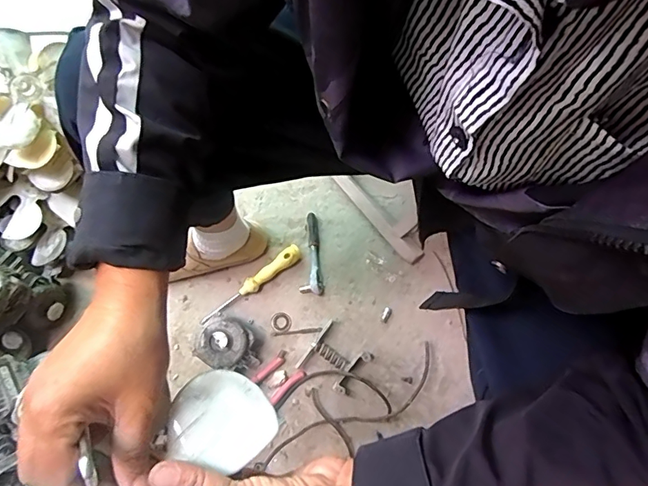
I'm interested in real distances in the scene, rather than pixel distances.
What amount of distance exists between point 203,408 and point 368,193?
597 millimetres

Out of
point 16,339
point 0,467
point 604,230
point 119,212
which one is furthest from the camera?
point 16,339

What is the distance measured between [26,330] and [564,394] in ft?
2.514

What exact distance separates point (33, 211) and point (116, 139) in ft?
1.794

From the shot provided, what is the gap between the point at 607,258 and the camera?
19.2cm

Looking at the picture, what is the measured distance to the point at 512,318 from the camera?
0.390 meters

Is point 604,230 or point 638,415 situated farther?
point 638,415

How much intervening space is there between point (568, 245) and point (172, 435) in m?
0.262

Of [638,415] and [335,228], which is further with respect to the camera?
[335,228]

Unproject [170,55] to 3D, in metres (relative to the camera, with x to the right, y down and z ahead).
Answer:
(-0.107, -0.130, 0.318)

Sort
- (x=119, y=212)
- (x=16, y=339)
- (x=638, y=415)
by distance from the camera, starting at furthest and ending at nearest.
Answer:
1. (x=16, y=339)
2. (x=119, y=212)
3. (x=638, y=415)

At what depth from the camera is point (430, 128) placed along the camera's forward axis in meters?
0.304

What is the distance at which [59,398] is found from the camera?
0.255 metres

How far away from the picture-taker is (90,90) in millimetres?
322

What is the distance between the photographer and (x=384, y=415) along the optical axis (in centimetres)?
73.0

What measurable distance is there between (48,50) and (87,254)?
0.532 metres

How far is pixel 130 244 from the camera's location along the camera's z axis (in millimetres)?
290

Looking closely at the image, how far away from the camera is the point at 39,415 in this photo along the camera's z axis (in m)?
0.251

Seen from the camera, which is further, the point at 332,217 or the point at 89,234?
the point at 332,217

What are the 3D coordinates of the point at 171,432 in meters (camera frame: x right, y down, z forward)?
(-0.102, 0.126, 0.304)

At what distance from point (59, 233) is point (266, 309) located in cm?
36.7

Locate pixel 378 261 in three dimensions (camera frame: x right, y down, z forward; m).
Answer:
(0.093, 0.033, 0.798)

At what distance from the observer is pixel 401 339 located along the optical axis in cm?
76.9
